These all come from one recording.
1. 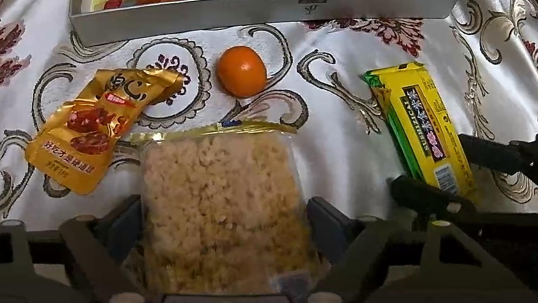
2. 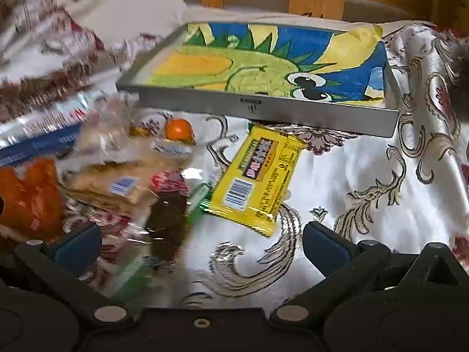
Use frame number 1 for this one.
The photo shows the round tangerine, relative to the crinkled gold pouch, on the right.
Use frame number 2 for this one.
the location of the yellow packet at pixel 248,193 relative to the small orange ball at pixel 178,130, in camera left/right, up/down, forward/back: 59 mm to the right, 54 mm down and 82 mm back
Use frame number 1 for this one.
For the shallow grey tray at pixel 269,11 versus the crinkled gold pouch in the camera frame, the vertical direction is up.
